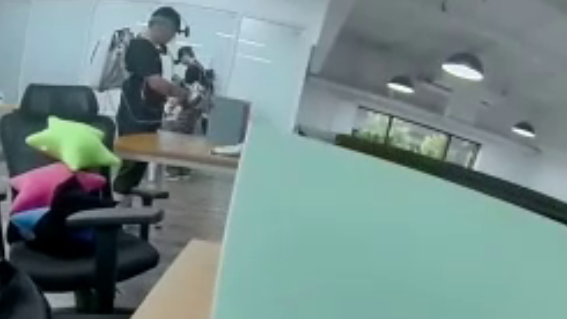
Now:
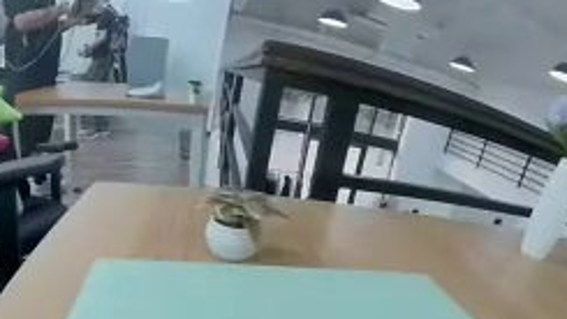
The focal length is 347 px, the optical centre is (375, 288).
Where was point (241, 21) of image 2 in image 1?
[317, 83]
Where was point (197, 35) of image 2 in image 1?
[276, 95]
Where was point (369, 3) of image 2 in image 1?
[435, 71]
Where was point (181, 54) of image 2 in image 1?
[261, 112]
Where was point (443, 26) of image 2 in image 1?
[506, 93]
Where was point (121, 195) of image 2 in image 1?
[214, 254]
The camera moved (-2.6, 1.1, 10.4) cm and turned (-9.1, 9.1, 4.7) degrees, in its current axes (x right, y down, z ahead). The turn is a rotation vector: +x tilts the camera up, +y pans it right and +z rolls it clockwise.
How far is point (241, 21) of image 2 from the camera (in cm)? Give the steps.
In image 1: (317, 83)
Lens distortion: too large to triangulate
Depth by eye ≈ 575.4 cm
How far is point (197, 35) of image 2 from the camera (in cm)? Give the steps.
In image 1: (276, 95)
Lens distortion: too large to triangulate
Depth by eye ≈ 371.9 cm
